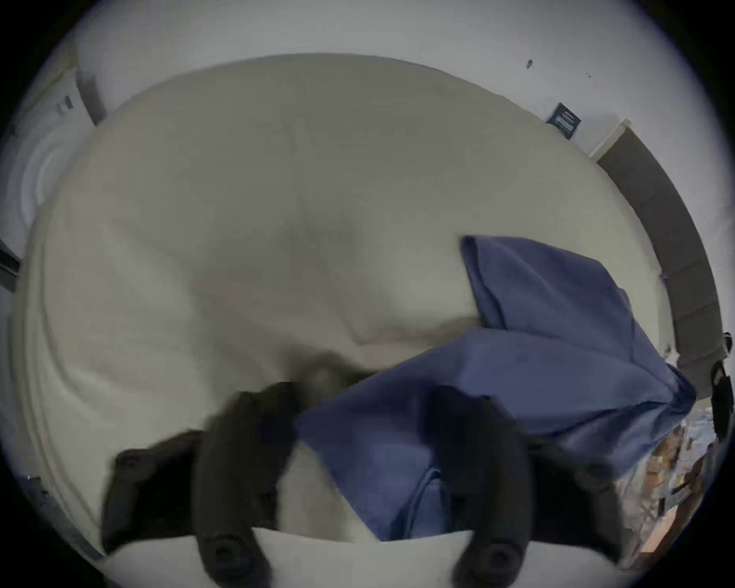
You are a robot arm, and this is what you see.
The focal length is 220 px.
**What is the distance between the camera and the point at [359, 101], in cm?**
~21.3 cm

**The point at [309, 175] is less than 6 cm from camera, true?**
no

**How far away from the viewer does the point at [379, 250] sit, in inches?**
~5.3 in

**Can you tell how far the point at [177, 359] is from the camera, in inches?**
~3.6 in

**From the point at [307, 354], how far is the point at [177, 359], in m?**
~0.078 m

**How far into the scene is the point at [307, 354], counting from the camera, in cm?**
~10.6 cm

